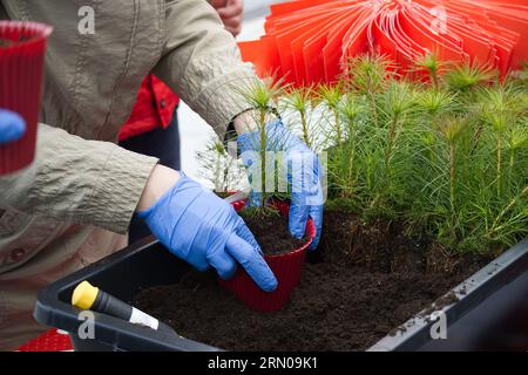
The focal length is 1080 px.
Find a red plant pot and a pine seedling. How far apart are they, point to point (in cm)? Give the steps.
Red plant pot: pixel (279, 270), depth ≈ 129.4 cm
Pine seedling: pixel (263, 145), depth ≈ 131.5 cm
Gap across the image ≈ 15.1 cm
Depth gap = 131.5 − 129.4 = 2.1 cm
Distance = √(gap across the image² + depth gap²) = √(15.1² + 2.1²) = 15.2 cm
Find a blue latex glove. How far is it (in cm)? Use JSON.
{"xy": [207, 232], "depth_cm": 129.1}
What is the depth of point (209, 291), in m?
1.327
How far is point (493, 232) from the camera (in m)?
1.315
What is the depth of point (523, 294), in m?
1.284
